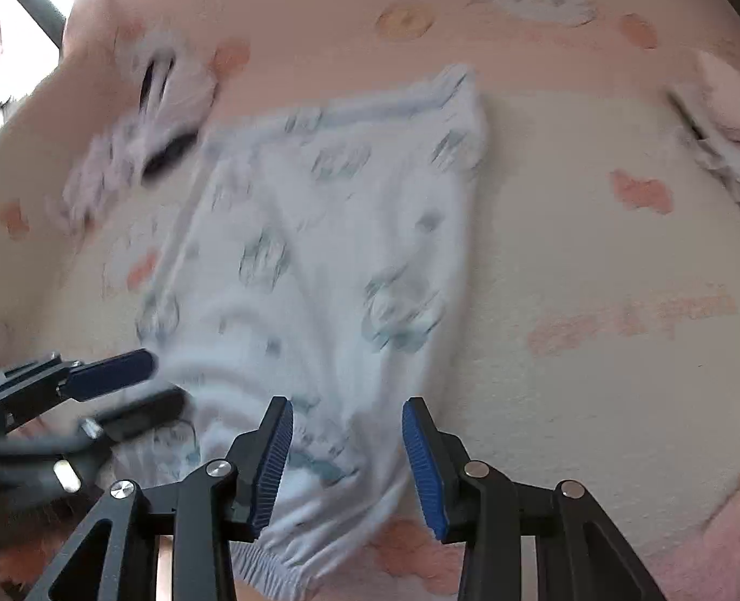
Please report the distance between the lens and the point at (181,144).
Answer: 34.3 centimetres
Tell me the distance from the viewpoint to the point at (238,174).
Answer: 27.4 centimetres
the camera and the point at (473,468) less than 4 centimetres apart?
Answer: nope
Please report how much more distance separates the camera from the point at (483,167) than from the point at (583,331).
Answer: 6.6 centimetres
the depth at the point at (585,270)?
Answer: 16.7 centimetres
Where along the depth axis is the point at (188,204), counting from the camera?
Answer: 28.2 centimetres
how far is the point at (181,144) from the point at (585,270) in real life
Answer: 44.5 centimetres
